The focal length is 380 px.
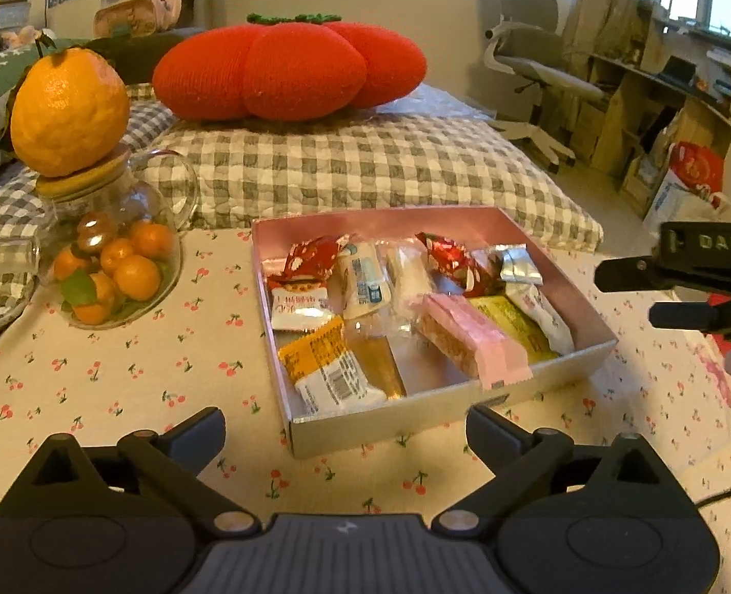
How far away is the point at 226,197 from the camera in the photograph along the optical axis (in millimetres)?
362

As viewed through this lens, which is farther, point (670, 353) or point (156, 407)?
point (670, 353)

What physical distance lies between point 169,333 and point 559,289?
333mm

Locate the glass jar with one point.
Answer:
(113, 274)

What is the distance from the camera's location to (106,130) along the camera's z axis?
0.655 ft

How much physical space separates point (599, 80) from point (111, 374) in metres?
2.657

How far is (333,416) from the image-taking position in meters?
0.185

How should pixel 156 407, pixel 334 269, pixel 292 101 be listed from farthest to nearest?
pixel 292 101
pixel 334 269
pixel 156 407

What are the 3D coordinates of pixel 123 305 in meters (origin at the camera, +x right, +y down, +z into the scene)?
(-0.200, 0.004, 0.271)

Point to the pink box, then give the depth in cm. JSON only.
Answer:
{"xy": [443, 403], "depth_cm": 21.2}

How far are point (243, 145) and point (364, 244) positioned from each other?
0.177 metres

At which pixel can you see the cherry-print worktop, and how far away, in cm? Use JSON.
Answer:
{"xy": [93, 383], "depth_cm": 22.4}

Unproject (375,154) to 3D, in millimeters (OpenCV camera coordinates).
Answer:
(12, -157, 400)

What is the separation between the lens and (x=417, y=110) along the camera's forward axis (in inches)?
21.70

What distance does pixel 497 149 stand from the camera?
1.516 feet

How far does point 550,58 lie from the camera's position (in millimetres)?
1580

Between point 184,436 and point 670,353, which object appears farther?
point 670,353

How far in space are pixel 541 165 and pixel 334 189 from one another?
1.726 meters

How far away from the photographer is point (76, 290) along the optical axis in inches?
9.34

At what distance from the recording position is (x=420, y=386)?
0.257 metres
